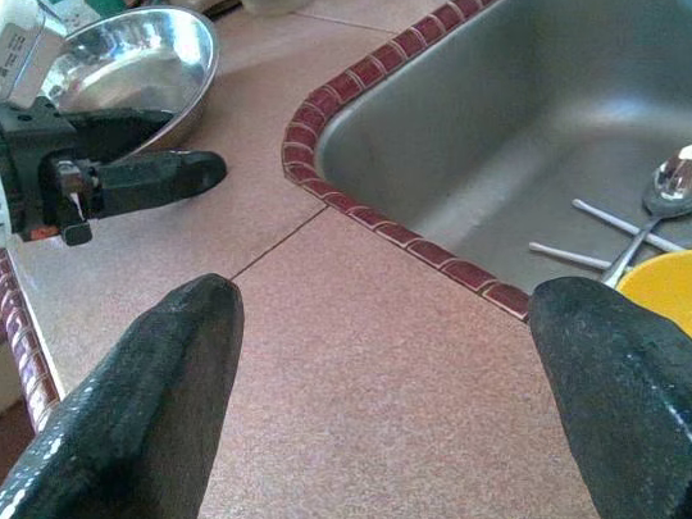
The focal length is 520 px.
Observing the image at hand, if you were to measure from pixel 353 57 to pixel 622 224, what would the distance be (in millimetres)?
225

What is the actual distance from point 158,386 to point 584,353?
0.062 meters

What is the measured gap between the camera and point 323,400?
17.1 cm

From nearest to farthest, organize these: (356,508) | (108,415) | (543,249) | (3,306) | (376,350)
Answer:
(108,415) < (356,508) < (376,350) < (3,306) < (543,249)

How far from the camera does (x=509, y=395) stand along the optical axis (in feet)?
0.503

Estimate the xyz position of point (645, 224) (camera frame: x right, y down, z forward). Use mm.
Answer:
(213, -25, 366)

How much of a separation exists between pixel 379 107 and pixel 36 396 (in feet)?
0.823

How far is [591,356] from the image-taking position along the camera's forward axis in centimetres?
7.7

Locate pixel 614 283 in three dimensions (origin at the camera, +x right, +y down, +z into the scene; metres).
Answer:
(0.177, 0.016, 0.339)

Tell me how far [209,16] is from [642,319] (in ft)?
1.643

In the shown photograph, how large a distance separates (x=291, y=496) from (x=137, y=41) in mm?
348

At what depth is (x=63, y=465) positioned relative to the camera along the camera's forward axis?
0.178ft

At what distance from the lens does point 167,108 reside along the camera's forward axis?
1.158 feet

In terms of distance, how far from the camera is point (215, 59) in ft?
1.052

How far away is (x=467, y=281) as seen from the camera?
0.616 feet

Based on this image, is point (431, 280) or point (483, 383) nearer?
point (483, 383)

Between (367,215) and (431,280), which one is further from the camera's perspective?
(367,215)

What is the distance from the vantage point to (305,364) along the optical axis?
184mm

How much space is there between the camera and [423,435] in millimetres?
153

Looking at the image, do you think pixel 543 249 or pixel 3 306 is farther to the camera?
pixel 543 249

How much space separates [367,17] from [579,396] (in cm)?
36.6

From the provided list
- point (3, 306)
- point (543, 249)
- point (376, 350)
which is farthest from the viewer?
point (543, 249)

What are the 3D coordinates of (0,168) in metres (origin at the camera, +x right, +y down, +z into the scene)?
(-0.144, -0.038, 0.215)
